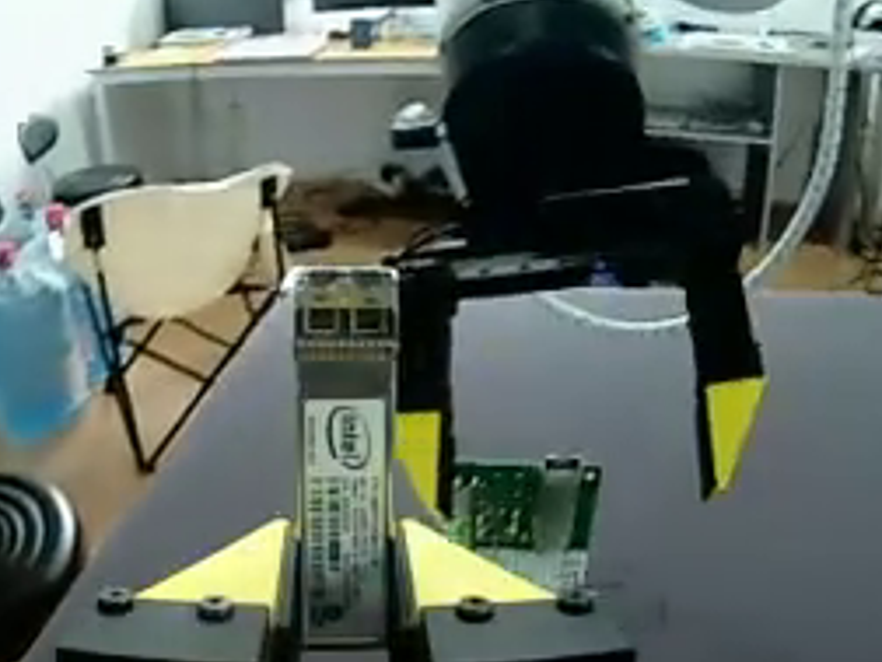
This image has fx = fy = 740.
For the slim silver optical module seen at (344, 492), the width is 1.3 cm.
